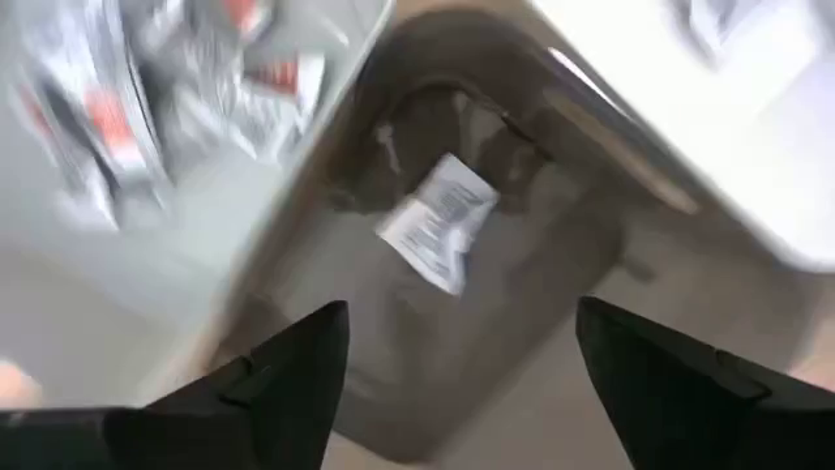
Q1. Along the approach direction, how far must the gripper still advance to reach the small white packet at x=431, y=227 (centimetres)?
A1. 7.8 cm along the approach axis.

